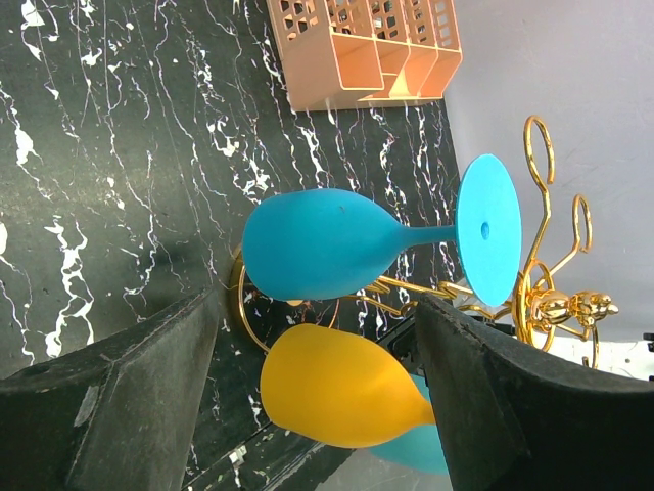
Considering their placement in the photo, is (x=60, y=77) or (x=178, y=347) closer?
(x=178, y=347)

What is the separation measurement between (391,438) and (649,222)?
66.3 cm

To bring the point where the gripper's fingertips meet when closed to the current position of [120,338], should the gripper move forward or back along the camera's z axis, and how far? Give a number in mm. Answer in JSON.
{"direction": "back", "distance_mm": 52}

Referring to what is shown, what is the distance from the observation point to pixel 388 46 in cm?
53.7

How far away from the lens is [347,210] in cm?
24.5

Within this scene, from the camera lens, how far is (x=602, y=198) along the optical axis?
0.690 metres

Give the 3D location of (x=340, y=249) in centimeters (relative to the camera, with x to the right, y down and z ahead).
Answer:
(1.3, 0.0, 24.1)

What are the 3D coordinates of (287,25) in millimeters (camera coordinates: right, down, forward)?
(-40, -278, 496)

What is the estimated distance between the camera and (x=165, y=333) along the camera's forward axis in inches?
3.95

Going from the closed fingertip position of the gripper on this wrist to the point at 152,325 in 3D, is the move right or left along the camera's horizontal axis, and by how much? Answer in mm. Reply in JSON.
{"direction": "left", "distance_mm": 42}

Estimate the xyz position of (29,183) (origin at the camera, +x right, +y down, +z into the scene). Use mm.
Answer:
(-232, -52, 316)

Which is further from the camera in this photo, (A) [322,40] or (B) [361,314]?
(B) [361,314]

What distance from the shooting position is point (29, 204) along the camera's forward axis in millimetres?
316

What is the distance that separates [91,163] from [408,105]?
0.515m

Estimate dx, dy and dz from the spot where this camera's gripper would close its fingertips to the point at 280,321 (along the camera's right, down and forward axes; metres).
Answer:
(-0.044, 0.067, 0.321)

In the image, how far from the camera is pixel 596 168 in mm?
684

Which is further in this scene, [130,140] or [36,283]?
[130,140]

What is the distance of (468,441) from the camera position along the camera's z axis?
0.095 meters

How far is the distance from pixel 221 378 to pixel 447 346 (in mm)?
363

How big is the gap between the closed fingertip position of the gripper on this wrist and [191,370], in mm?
50

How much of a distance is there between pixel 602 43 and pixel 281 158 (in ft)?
1.834

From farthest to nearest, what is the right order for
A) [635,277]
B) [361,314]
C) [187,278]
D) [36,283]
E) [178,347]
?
[635,277]
[361,314]
[187,278]
[36,283]
[178,347]

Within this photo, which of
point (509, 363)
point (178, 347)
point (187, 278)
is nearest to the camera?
point (509, 363)

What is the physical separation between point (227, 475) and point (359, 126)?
0.489 m

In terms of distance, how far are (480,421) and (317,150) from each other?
19.12 inches

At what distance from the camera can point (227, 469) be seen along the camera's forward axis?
0.429 meters

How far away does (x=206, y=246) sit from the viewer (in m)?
0.422
